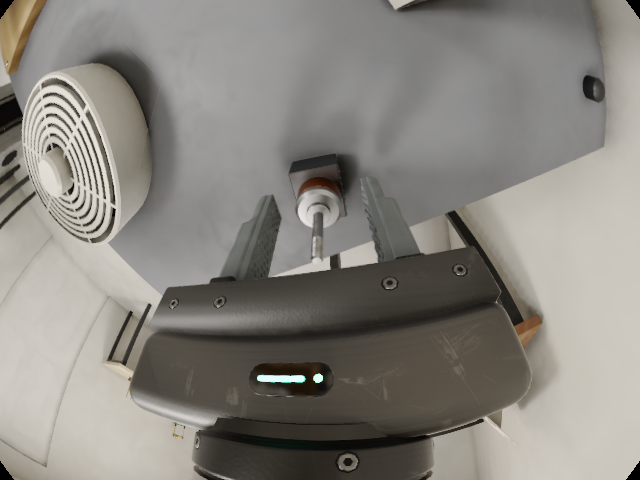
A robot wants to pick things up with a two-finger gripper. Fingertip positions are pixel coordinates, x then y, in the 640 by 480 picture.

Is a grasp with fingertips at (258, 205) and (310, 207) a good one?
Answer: No

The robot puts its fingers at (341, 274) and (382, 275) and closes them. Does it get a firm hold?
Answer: No

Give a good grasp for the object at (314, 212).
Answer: [[292, 220], [344, 222]]

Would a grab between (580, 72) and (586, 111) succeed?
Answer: No

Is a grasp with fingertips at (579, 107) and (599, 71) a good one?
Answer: Yes

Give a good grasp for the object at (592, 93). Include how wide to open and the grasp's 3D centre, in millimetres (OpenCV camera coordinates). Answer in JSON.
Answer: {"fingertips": [[583, 57], [594, 117]], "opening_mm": 66, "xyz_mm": [259, -145, 75]}

